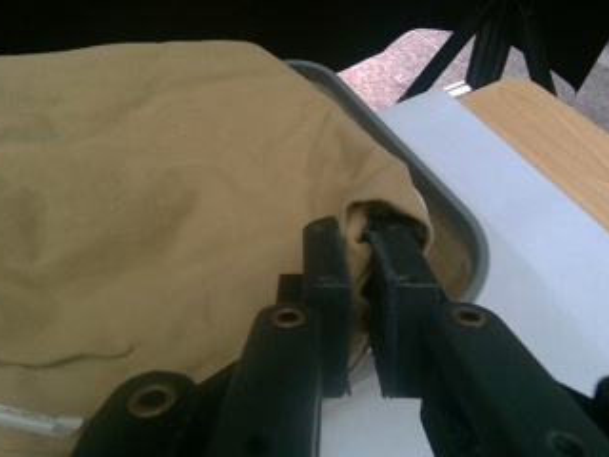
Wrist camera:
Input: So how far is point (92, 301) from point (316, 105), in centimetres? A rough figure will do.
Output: 12 centimeters
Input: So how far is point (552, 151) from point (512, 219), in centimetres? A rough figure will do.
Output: 11 centimeters
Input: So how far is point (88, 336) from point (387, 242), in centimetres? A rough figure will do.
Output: 11 centimeters
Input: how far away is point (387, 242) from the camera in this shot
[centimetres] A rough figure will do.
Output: 9 centimeters
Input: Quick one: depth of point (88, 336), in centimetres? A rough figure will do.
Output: 15 centimeters
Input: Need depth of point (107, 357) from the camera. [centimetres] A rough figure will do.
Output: 14 centimeters
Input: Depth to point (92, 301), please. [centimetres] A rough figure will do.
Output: 15 centimeters
